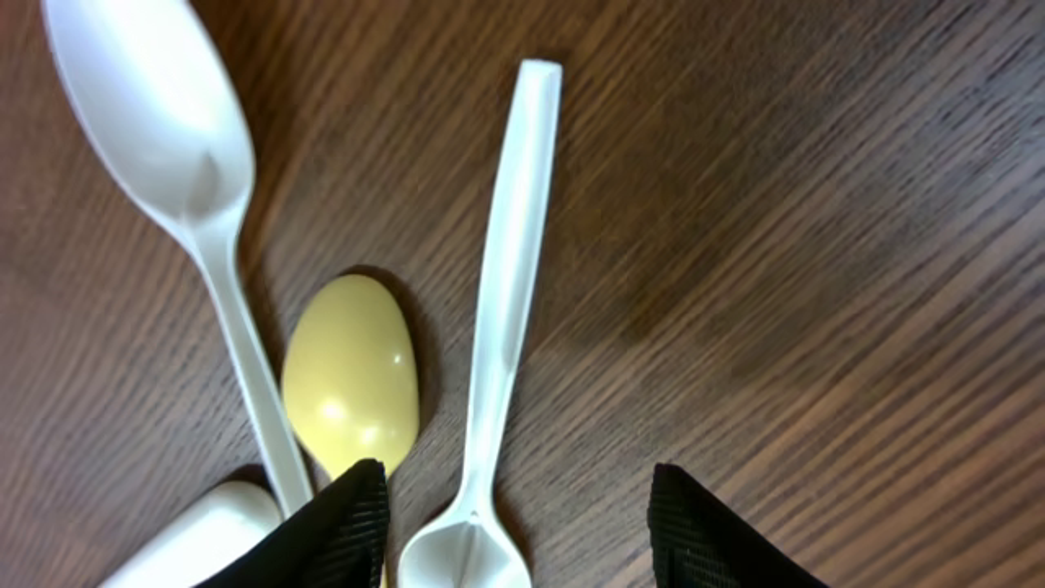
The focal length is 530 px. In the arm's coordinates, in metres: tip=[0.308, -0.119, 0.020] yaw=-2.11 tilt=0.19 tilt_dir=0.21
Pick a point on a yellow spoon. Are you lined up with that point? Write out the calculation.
Yellow spoon: pixel (350, 373)
Going straight down, the gripper lands at: (535, 400)
Gap right in the image: about -0.041 m
Gap up in the image: about 0.009 m
Image right, in the arm's axes = (cos(yaw), sin(yaw)) = (cos(-2.11), sin(-2.11)) = (-0.513, -0.858)
Image up, in the arm's axes = (-sin(yaw), cos(yaw)) = (0.858, -0.513)
Move = gap right * image right + gap up * image up = -0.041 * (-0.513, -0.858) + 0.009 * (0.858, -0.513) = (0.029, 0.031) m
Goal = tip + move = (0.308, -0.119) + (0.029, 0.031) = (0.337, -0.088) m
Length of the move = sqrt(0.029^2 + 0.031^2) = 0.042 m
Lined up (within 0.02 m)? 0.042 >= 0.02, so no
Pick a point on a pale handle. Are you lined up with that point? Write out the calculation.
Pale handle: pixel (281, 454)
Going straight down, the gripper lands at: (535, 400)
Gap right in the image: about -0.068 m
Gap up in the image: about -0.021 m
Image right, in the arm's axes = (cos(yaw), sin(yaw)) = (cos(-2.11), sin(-2.11)) = (-0.513, -0.858)
Image up, in the arm's axes = (-sin(yaw), cos(yaw)) = (0.858, -0.513)
Move = gap right * image right + gap up * image up = -0.068 * (-0.513, -0.858) + (-0.021) * (0.858, -0.513) = (0.017, 0.069) m
Goal = tip + move = (0.308, -0.119) + (0.017, 0.069) = (0.325, -0.050) m
Length of the move = sqrt(0.017^2 + 0.069^2) = 0.071 m
Lined up (within 0.02 m)? 0.071 >= 0.02, so no
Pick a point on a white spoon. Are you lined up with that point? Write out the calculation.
White spoon: pixel (142, 75)
Going straight down, the gripper lands at: (535, 400)
Gap right in the image: about -0.080 m
Gap up in the image: about 0.072 m
Image right, in the arm's axes = (cos(yaw), sin(yaw)) = (cos(-2.11), sin(-2.11)) = (-0.513, -0.858)
Image up, in the arm's axes = (-sin(yaw), cos(yaw)) = (0.858, -0.513)
Move = gap right * image right + gap up * image up = -0.080 * (-0.513, -0.858) + 0.072 * (0.858, -0.513) = (0.103, 0.032) m
Goal = tip + move = (0.308, -0.119) + (0.103, 0.032) = (0.411, -0.087) m
Length of the move = sqrt(0.103^2 + 0.032^2) = 0.108 m
Lined up (within 0.02 m)? 0.108 >= 0.02, so no
